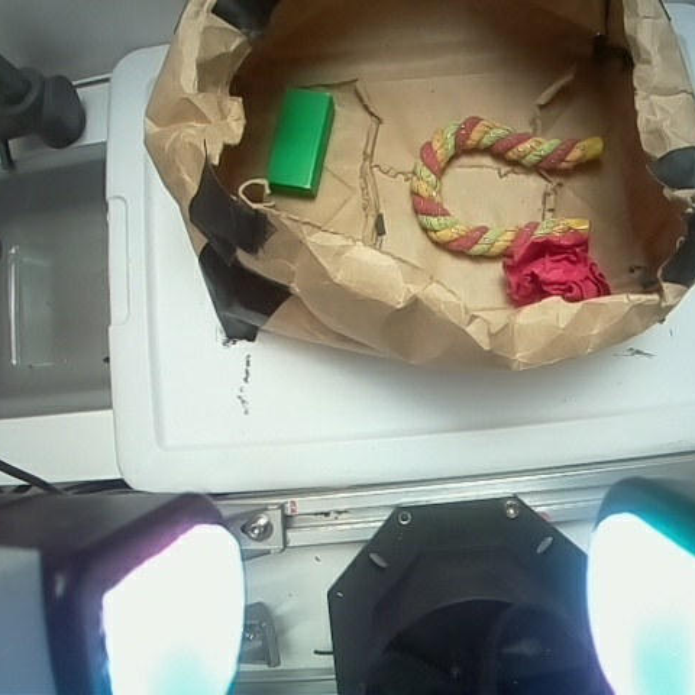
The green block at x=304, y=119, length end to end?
6.5cm
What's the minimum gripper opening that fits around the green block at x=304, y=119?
3.2cm
